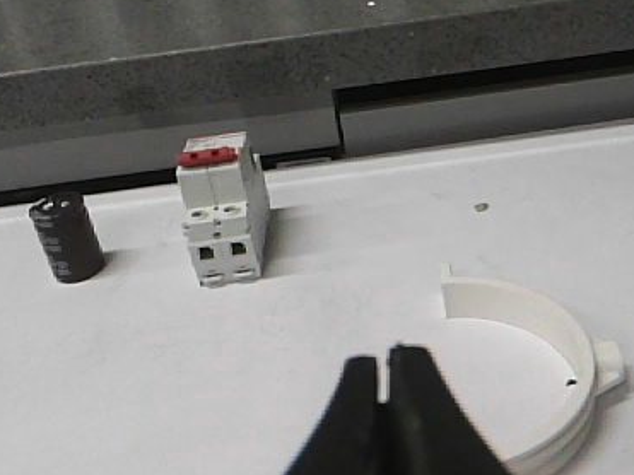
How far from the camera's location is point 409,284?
0.454 m

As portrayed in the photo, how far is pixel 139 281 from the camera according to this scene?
50.4cm

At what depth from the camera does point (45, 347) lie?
465 mm

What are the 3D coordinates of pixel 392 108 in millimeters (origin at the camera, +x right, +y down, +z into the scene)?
(52, -90, 581)

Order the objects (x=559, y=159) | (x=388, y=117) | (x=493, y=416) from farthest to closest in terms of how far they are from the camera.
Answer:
1. (x=388, y=117)
2. (x=559, y=159)
3. (x=493, y=416)

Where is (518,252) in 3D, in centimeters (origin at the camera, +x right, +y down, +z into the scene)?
(11.2, 0.8, 46.2)

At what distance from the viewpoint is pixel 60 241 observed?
0.499 m

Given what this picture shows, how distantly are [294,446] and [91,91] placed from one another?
0.299m

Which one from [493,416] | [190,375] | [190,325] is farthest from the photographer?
[190,325]

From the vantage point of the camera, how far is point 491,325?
414mm

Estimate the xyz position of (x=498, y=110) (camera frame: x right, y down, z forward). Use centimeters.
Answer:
(12.7, -8.9, 57.8)

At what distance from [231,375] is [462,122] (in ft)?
0.869

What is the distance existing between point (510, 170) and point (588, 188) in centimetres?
5.6

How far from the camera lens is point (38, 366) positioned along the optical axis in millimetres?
452

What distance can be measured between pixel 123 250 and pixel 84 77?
4.58 inches

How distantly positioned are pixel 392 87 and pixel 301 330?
22.8 centimetres

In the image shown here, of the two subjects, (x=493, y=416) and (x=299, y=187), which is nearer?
(x=493, y=416)

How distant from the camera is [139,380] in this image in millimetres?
427

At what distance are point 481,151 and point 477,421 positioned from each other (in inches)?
10.02

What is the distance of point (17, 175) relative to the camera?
0.601 metres

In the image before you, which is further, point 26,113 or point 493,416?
point 26,113

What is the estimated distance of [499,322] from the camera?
0.412 meters
